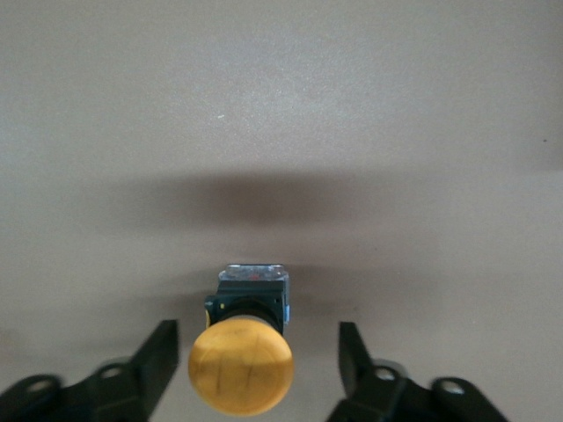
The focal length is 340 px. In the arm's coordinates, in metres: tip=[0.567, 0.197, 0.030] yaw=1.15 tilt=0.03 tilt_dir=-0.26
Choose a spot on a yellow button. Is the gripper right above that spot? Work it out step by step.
Yellow button: pixel (244, 358)
Spot straight below the gripper: (261, 336)
Gap right in the image ≈ -0.003 m
Gap up in the image ≈ 0.013 m (measured in the arm's xy plane; from this camera angle, the point appears below the landing spot)
Image right, in the arm's axes = (cos(yaw), sin(yaw)) = (cos(1.15), sin(1.15)) = (0.408, 0.913)
Image up, in the arm's axes = (-sin(yaw), cos(yaw)) = (-0.913, 0.408)
Move = gap right · image right + gap up · image up = -0.003 · (0.408, 0.913) + 0.013 · (-0.913, 0.408) = (-0.013, 0.003) m
Goal = tip + move = (0.567, 0.197) + (-0.013, 0.003) = (0.554, 0.200) m
Length of the move = √((-0.013)² + 0.003²) = 0.013 m
Lined up (within 0.02 m)? 0.013 < 0.02, so yes
